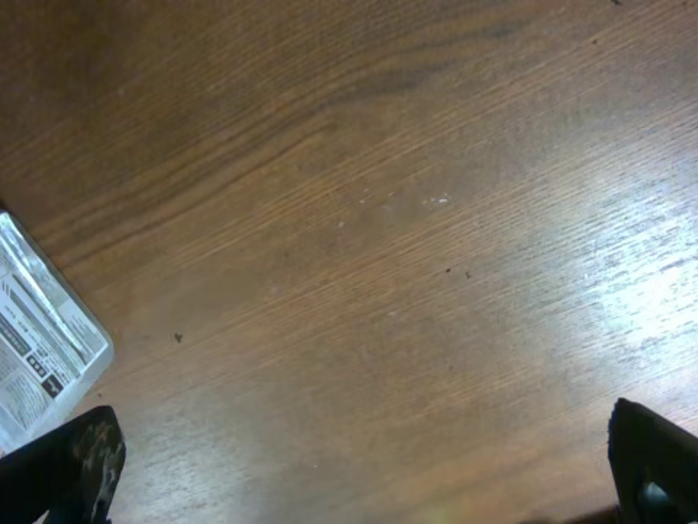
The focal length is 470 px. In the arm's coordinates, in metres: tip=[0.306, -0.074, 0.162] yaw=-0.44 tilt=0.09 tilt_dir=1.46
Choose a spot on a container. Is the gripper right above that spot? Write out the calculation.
Container: pixel (0, 344)
Where the gripper would land: (359, 218)
Error right in the image: about -0.162 m
Error up in the image: about -0.044 m
Image right, in the arm's axes = (cos(yaw), sin(yaw)) = (cos(-0.44), sin(-0.44)) = (0.905, -0.426)
Image up, in the arm's axes = (-sin(yaw), cos(yaw)) = (0.426, 0.905)
Move = error right * image right + error up * image up = -0.162 * (0.905, -0.426) + (-0.044) * (0.426, 0.905) = (-0.165, 0.029) m
Target = tip + move = (0.306, -0.074) + (-0.165, 0.029) = (0.141, -0.045) m
Distance to move = sqrt((-0.165)^2 + 0.029^2) = 0.168 m
Lined up (within 0.02 m)? 0.168 >= 0.02, so no
